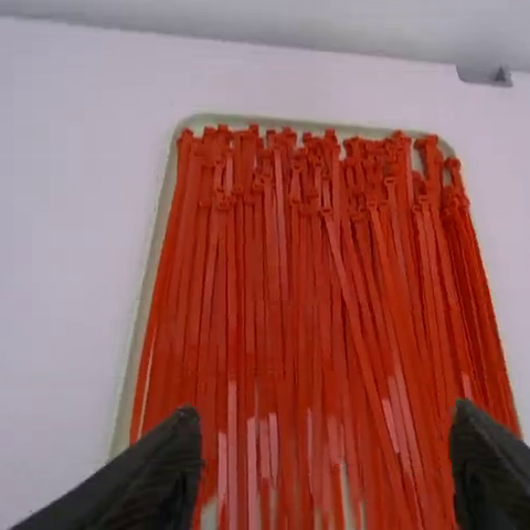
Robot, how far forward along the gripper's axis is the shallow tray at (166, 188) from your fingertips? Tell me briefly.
Approximately 26.9 cm.

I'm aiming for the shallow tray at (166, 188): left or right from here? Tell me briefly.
Left, as far as I can tell.

